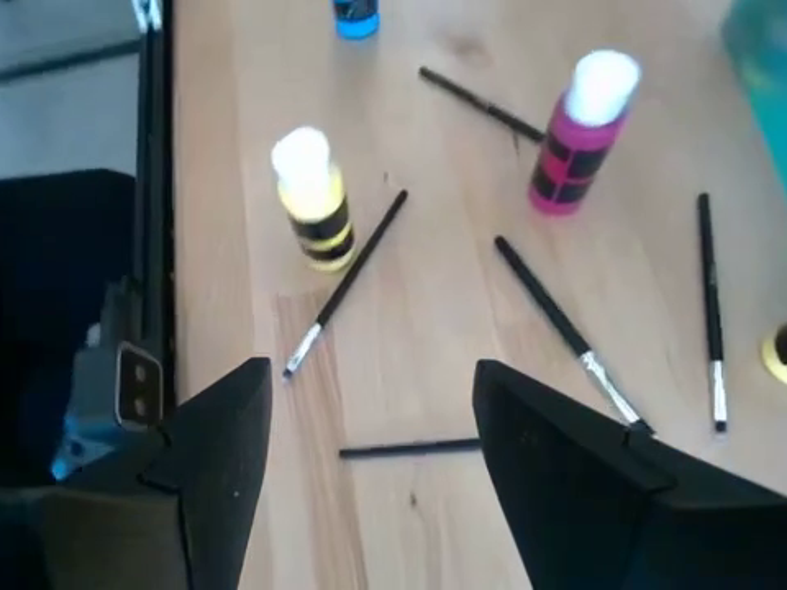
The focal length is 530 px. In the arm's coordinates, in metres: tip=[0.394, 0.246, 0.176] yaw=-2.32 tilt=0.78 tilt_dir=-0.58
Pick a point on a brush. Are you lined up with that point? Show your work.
Brush: at (405, 446)
Where the gripper would land, going straight down: (410, 467)
Gap right in the picture ≈ -0.002 m
Gap up in the picture ≈ 0.011 m
Picture right, in the arm's axes = (cos(yaw), sin(yaw)) = (cos(-2.32), sin(-2.32)) = (-0.681, -0.732)
Picture up, in the arm's axes = (-sin(yaw), cos(yaw)) = (0.732, -0.681)
Move = gap right × picture right + gap up × picture up = -0.002 × (-0.681, -0.732) + 0.011 × (0.732, -0.681) = (0.009, -0.006) m
Goal = tip + move = (0.394, 0.246) + (0.009, -0.006) = (0.403, 0.240) m
Length of the move = √(0.009² + (-0.006)²) = 0.011 m
Lined up (within 0.02 m)? 0.011 < 0.02, so yes
